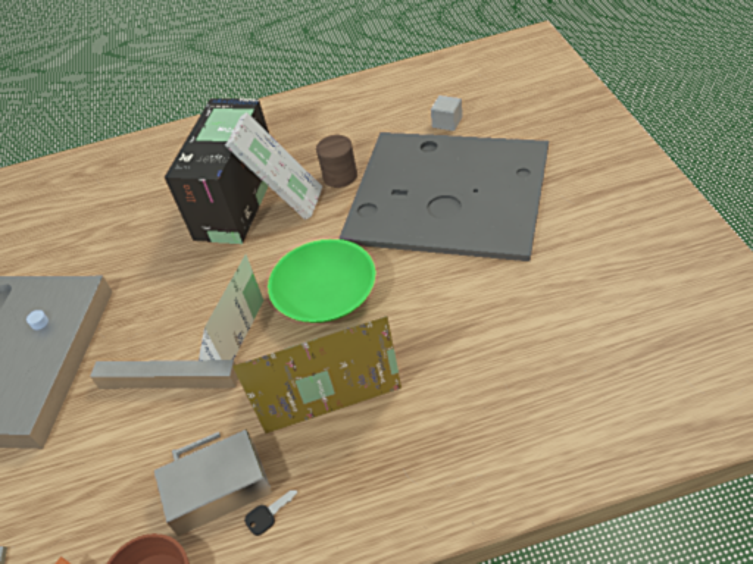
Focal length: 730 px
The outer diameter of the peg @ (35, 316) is 1.5 cm.
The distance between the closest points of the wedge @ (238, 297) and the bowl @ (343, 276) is 1.0 cm.
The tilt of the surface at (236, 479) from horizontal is 1 degree.
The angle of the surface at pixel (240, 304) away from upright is 0 degrees.
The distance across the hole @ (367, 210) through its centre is 2.0 cm.
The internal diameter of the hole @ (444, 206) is 3.3 cm.
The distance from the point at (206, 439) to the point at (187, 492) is 5.8 cm.
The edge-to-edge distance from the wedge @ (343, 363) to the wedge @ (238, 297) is 2.1 cm.
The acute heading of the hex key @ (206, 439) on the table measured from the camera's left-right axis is 23 degrees.
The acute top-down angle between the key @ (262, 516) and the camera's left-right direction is 38 degrees.
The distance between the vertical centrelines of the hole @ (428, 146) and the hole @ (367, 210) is 10.7 cm.
